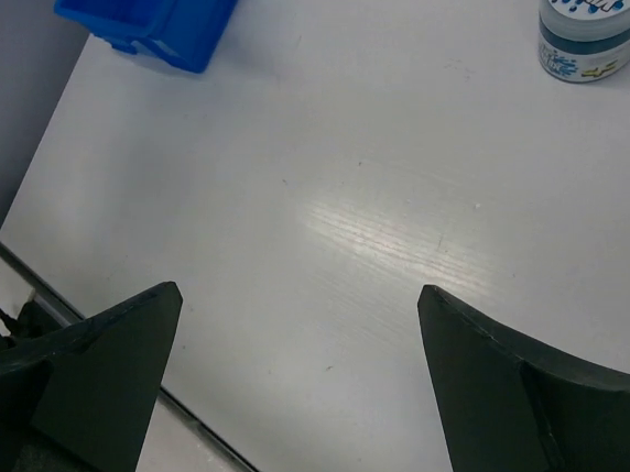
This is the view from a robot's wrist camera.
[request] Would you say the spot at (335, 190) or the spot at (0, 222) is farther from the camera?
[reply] spot at (0, 222)
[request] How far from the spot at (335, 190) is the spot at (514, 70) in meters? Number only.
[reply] 0.175
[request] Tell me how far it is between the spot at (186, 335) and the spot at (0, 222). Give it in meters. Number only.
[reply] 0.445
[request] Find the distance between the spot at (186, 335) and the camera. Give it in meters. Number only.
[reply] 0.434
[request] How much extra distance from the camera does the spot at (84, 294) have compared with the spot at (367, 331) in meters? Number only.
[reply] 0.165
